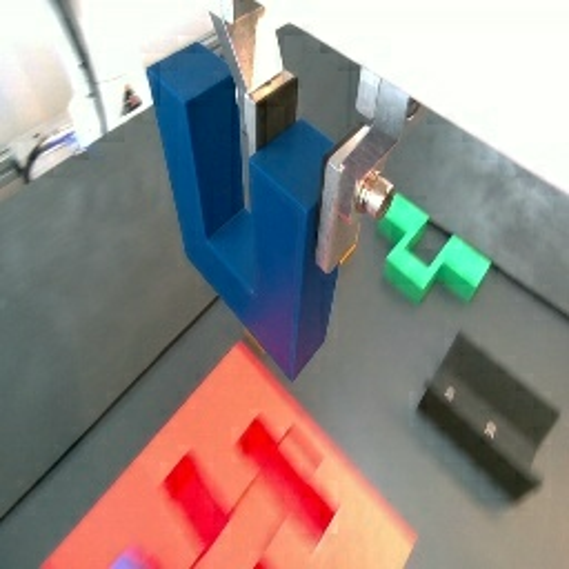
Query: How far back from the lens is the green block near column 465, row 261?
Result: 49.4 cm.
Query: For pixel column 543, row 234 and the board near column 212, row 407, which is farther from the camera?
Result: Pixel column 543, row 234.
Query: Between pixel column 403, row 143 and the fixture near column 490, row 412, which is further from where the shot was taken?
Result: Pixel column 403, row 143.
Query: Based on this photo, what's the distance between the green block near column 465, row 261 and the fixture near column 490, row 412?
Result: 16.3 cm.
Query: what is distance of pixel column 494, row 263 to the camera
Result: 52.2 cm.
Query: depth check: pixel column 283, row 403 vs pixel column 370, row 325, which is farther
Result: Pixel column 370, row 325.
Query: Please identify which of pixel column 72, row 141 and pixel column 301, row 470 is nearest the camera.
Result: Pixel column 301, row 470.
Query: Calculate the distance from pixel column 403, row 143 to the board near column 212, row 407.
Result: 44.9 cm.
